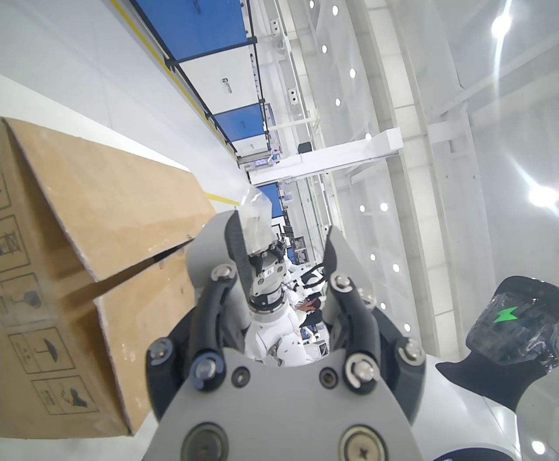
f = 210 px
The surface at (440, 29) is at a depth of 4.94 m.
The surface at (471, 58) is at a depth of 4.50 m.
The surface at (387, 269) is at a depth of 8.25 m.
The surface at (81, 197) is at a depth of 0.15 m.
The surface at (445, 324) is at a depth of 7.08 m.
The surface at (466, 112) is at a depth of 5.40 m.
From the viewpoint of this photo, the surface at (103, 390) is 0.14 m away.
